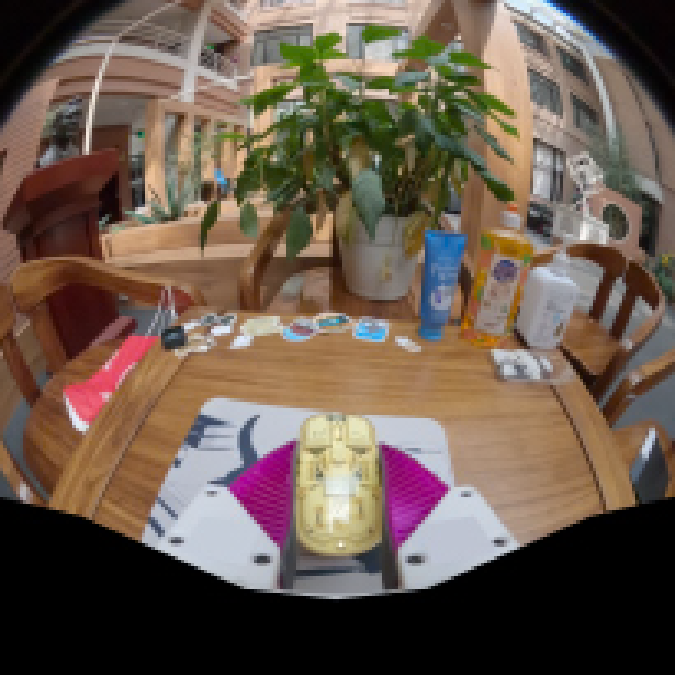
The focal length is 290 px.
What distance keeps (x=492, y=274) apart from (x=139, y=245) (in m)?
2.490

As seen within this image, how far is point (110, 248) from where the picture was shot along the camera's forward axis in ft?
6.220

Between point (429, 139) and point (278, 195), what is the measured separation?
17.30 inches

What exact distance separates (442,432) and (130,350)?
681 millimetres

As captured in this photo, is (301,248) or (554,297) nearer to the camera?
(554,297)

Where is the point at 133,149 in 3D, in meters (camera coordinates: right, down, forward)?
(-4.919, -4.539, 4.331)

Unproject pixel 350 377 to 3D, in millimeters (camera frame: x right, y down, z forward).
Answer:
(16, 48, 348)

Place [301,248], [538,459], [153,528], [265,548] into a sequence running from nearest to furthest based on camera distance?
[265,548], [153,528], [538,459], [301,248]

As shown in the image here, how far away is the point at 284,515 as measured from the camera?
87 millimetres

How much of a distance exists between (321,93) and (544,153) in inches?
346.01

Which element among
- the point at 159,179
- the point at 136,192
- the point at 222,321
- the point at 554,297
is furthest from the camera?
the point at 136,192

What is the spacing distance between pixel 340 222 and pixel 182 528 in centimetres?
74.7

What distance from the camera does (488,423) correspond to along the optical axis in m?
0.282

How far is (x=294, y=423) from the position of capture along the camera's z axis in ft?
0.929

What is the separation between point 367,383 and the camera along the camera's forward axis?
33.8 cm

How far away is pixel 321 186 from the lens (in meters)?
0.623

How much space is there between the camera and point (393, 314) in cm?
79.8

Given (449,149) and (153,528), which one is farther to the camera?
(449,149)

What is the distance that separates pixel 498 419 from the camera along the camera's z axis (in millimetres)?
285

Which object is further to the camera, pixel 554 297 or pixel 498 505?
pixel 554 297

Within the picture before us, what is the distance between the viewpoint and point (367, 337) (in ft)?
1.381

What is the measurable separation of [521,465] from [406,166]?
684 millimetres

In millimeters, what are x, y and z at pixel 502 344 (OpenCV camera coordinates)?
(261, 10, 403)
